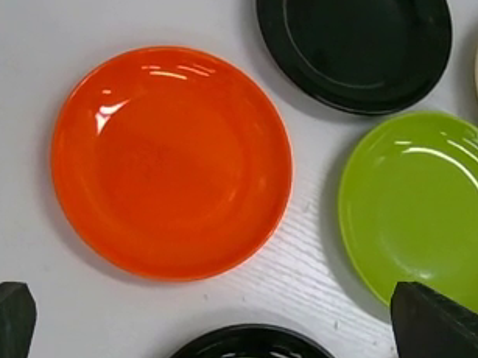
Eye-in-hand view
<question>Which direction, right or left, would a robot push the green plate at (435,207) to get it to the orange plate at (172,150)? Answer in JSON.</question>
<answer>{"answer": "left"}</answer>
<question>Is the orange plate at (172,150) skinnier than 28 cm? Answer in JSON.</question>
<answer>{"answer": true}</answer>
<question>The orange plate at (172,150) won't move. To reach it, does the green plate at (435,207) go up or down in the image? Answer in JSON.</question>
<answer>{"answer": "up"}</answer>
